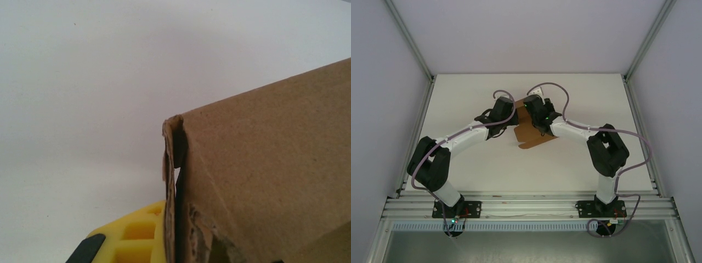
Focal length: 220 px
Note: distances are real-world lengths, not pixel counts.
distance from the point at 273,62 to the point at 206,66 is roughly 11.8 centimetres
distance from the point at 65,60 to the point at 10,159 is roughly 11.3 centimetres
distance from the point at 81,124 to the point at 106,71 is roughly 6.8 centimetres
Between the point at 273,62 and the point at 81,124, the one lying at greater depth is the point at 273,62.
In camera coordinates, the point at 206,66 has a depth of 28.6 centimetres.
